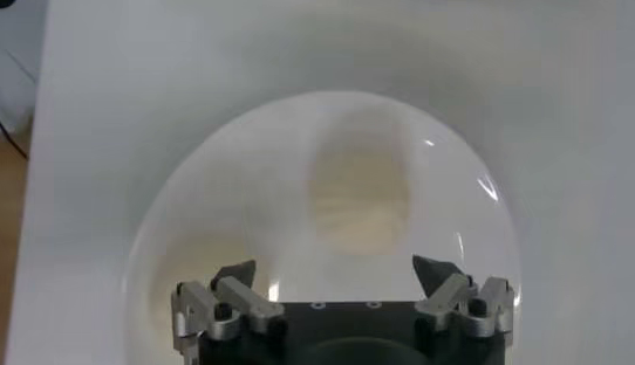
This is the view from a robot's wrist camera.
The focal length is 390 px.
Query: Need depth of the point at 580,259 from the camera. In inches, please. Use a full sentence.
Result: The z-distance from the camera to the point at 580,259 is 14.7 in.
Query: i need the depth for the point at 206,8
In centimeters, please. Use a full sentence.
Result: The point at 206,8 appears at a camera distance of 28.1 cm.
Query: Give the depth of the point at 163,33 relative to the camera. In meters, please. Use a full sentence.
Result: The camera sees the point at 163,33 at a depth of 0.274 m.
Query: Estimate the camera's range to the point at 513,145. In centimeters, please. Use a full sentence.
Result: Relative to the camera, the point at 513,145 sits at a depth of 35.1 cm.
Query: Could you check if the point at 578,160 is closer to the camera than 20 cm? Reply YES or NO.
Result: NO
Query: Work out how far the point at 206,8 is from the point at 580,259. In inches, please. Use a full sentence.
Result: Between the point at 206,8 and the point at 580,259, the distance is 16.0 in.
